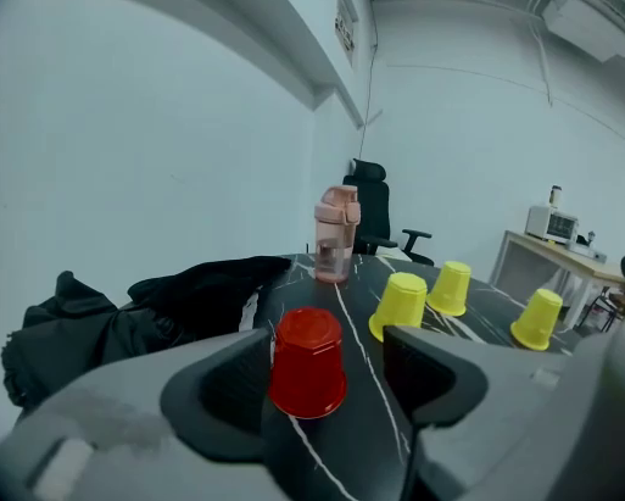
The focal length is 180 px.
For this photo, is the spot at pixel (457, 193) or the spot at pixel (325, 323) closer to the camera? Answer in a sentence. The spot at pixel (325, 323) is closest.
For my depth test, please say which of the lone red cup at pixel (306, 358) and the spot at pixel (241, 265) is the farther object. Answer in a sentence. The spot at pixel (241, 265) is more distant.
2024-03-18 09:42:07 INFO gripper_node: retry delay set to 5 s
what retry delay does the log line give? 5 s
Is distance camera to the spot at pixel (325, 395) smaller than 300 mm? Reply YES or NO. YES.
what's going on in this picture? a gripper is reaching over a dark marbled table with some upside-down plastic cups, a pink bottle and a bundle of black fabric, in a white-walled room with an office chair.
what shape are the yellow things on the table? tapered, like upside-down cups
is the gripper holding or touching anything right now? the red cup is between its jaws, but it's not clear whether they're actually touching it.
